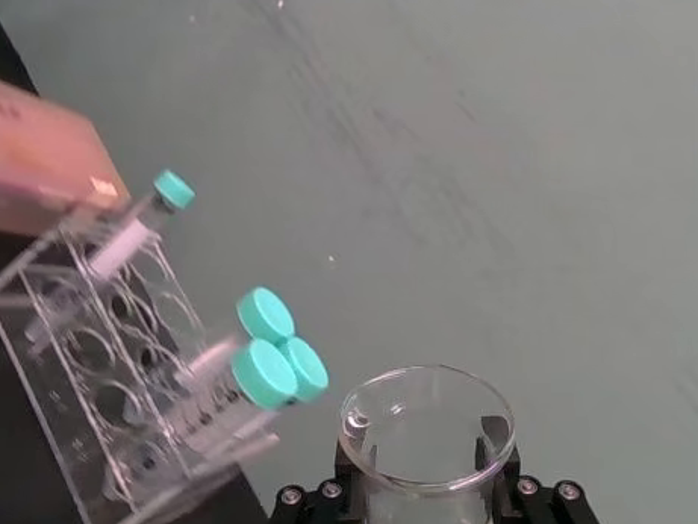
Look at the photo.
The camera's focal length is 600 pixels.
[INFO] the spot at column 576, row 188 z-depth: 62.8 cm
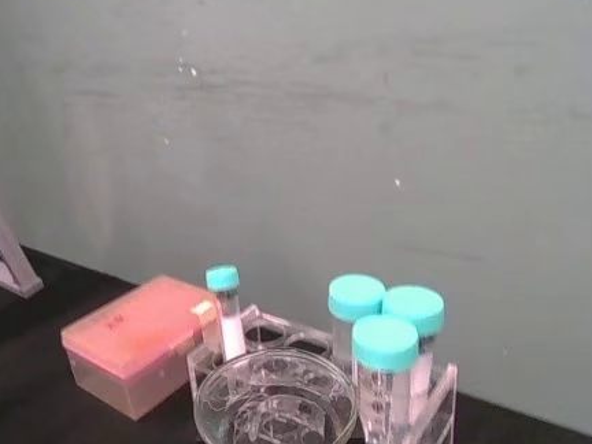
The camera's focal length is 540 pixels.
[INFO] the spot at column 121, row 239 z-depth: 106.7 cm
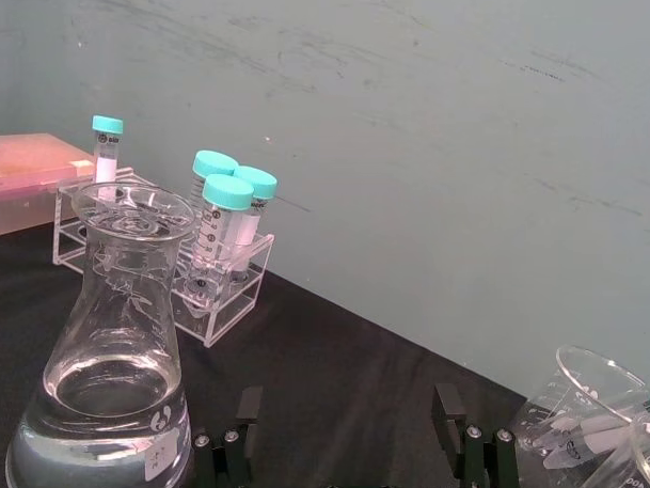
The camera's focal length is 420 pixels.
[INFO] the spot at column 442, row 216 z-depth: 65.4 cm
